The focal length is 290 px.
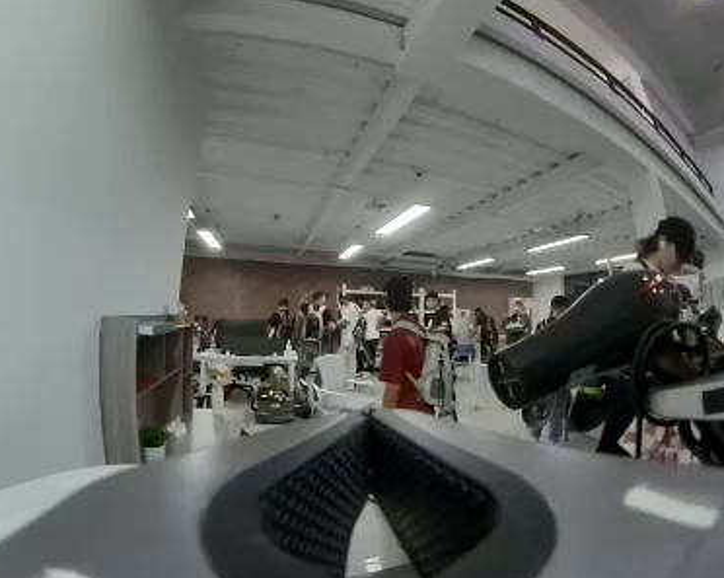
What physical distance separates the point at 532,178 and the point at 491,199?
0.633 metres

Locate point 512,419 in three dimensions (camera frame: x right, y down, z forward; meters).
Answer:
(1.786, 1.567, 3.147)

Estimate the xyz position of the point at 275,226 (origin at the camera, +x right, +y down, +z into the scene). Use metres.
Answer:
(-1.425, -1.020, 4.635)

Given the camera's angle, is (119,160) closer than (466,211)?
Yes

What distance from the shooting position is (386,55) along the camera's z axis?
125.4 cm

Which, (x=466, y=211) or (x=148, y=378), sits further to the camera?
(x=466, y=211)

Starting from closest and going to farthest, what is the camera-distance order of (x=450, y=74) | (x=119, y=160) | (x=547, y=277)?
(x=119, y=160) < (x=450, y=74) < (x=547, y=277)

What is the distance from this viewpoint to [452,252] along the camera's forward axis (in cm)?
489.8

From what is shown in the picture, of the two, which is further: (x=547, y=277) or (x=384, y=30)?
(x=547, y=277)

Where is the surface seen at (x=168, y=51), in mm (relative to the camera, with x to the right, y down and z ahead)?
(-865, -1050, 925)

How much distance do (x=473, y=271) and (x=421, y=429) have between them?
4.803 m

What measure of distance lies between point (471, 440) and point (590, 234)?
5.112m

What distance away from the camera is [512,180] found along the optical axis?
2.936 metres

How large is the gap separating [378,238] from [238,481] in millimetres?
4401

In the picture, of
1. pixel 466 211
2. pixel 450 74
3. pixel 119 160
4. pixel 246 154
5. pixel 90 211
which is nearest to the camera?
pixel 90 211

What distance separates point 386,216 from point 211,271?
2896 millimetres

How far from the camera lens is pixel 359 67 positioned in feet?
5.013

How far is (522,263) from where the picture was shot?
4.384 meters

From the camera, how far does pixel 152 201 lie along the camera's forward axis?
3.795 ft

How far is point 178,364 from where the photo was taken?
4.511ft

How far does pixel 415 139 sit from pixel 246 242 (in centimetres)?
330.6

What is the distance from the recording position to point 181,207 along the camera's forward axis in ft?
5.243

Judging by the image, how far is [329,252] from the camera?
5013 millimetres
